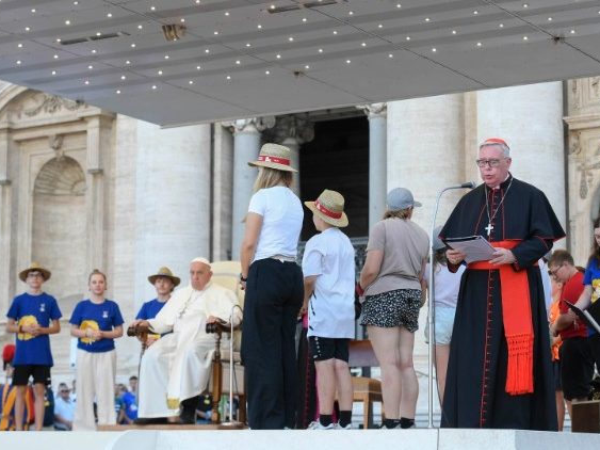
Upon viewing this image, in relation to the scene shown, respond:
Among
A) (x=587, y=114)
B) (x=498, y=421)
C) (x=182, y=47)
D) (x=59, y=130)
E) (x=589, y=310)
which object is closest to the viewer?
(x=498, y=421)

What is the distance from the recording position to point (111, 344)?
14.3 meters

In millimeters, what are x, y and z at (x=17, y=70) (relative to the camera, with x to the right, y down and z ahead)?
(-2497, -1362, 12052)

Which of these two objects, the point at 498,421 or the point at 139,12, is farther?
the point at 139,12

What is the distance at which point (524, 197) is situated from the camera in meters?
8.20

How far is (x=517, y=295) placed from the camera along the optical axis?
8.06 meters

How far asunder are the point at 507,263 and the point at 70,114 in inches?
647

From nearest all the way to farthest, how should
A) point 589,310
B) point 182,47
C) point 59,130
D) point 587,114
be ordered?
1. point 589,310
2. point 182,47
3. point 587,114
4. point 59,130

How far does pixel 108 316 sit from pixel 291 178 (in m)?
5.48

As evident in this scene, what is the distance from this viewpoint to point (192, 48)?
11380 mm

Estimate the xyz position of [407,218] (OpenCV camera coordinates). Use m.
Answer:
(0.79, -0.05, 10.04)

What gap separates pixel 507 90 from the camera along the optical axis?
1764 centimetres

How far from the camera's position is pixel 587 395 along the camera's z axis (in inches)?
423

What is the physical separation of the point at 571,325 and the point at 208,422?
5.82m

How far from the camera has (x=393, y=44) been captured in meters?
11.0

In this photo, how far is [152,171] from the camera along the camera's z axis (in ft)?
68.2

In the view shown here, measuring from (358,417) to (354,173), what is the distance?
11707 mm

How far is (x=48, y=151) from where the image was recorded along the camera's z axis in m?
24.1

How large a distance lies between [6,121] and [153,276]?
10.7m

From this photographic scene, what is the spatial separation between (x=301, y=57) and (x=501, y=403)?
440 centimetres

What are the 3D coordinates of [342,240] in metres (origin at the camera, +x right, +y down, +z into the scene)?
(0.31, 0.11, 9.92)

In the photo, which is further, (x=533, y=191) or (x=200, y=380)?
(x=200, y=380)
